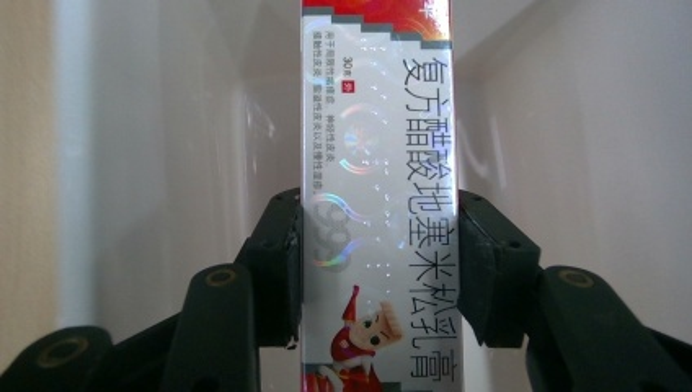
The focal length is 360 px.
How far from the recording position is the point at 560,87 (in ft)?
0.759

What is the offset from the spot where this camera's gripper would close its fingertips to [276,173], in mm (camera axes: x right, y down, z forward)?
(-49, -19, 94)

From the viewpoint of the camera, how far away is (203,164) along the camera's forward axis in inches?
8.02

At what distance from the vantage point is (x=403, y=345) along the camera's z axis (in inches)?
3.30

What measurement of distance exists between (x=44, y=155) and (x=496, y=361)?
0.918 ft

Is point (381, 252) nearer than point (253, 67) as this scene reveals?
Yes

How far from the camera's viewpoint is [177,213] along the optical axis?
0.199 meters

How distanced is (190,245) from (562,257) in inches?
8.72

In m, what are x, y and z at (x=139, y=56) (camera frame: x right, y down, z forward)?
(-0.121, -0.082, 0.207)

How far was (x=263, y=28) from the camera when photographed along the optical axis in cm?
21.6

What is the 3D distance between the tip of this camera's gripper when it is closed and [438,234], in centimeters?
2.9

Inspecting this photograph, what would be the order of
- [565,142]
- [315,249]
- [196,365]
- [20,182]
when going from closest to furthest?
[196,365] < [315,249] < [20,182] < [565,142]

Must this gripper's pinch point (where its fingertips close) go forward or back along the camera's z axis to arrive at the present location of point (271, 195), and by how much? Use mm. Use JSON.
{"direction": "forward", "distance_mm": 93}

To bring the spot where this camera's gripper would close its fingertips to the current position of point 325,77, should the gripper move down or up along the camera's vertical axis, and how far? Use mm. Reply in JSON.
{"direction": "up", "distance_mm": 37}

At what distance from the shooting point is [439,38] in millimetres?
93

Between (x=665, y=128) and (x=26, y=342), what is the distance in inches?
15.89

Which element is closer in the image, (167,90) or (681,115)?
(167,90)

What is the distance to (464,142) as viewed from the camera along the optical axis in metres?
0.218

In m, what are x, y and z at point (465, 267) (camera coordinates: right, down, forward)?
(0.028, 0.017, 0.084)

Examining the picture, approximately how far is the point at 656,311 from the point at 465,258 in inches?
8.87

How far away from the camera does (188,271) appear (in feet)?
0.646

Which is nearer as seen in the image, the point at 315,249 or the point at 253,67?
the point at 315,249

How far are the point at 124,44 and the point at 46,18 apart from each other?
0.045 m

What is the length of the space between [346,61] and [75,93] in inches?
7.50

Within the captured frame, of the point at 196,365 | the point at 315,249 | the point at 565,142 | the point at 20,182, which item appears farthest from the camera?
the point at 565,142

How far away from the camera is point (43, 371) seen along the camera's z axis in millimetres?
52

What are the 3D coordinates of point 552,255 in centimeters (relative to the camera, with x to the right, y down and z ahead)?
(12.7, 3.7, 21.7)
